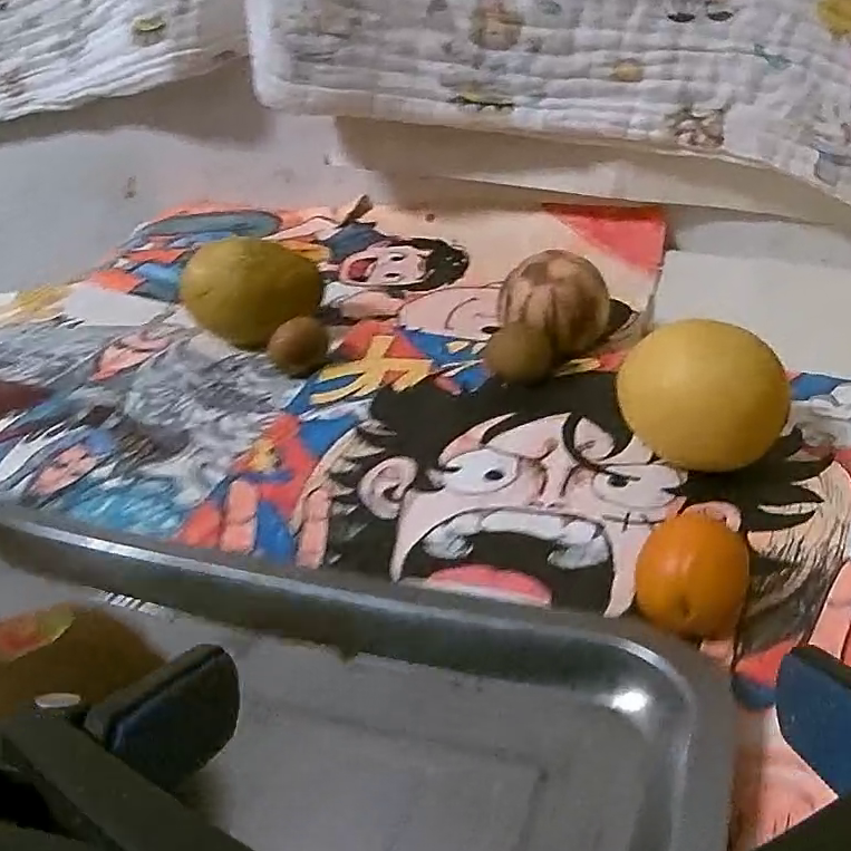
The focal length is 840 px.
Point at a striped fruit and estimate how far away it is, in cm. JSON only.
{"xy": [557, 292], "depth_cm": 36.4}
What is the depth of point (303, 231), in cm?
53.6
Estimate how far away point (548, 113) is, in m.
0.450
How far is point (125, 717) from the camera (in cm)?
9.3
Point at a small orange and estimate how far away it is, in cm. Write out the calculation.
Pixel: (694, 577)
Opposite edges: (641, 549), (750, 597)
Apparent size = √((750 - 641)² + (597 - 549)²) = 119 px
Actual size ≈ 3.4 cm
Distance = focal length × actual size / apparent size = 840 × 3.4 / 119 = 24.0 cm
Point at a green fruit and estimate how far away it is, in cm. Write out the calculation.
Pixel: (253, 292)
Opposite edges: (224, 342), (274, 241)
Apparent size = √((274 - 224)² + (342 - 241)²) = 113 px
Actual size ≈ 5.4 cm
Distance = focal length × actual size / apparent size = 840 × 5.4 / 113 = 40.1 cm
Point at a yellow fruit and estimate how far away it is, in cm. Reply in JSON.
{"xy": [705, 393], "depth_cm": 28.0}
